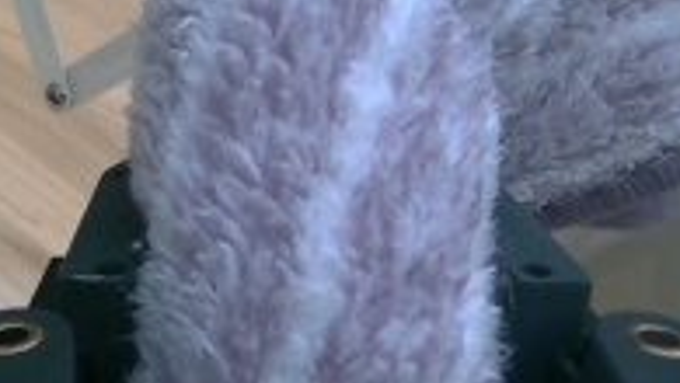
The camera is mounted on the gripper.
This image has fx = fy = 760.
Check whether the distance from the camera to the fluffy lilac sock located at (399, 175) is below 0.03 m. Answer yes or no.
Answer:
No.
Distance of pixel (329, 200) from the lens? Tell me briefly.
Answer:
In this image, the depth of pixel (329, 200) is roughly 0.071 m.
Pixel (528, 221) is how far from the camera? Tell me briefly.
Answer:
Pixel (528, 221) has a depth from the camera of 0.095 m.
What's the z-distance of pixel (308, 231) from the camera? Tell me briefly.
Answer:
Looking through the camera, pixel (308, 231) is about 0.069 m away.
